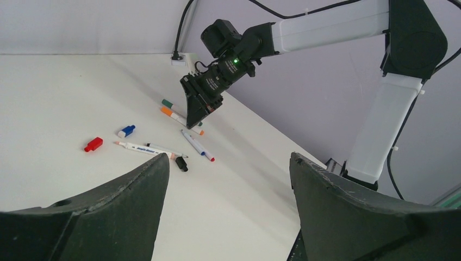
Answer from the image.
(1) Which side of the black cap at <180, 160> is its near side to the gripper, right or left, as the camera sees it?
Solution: right
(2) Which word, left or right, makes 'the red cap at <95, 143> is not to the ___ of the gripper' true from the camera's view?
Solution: right
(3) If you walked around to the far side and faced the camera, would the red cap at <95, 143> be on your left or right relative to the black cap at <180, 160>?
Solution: right
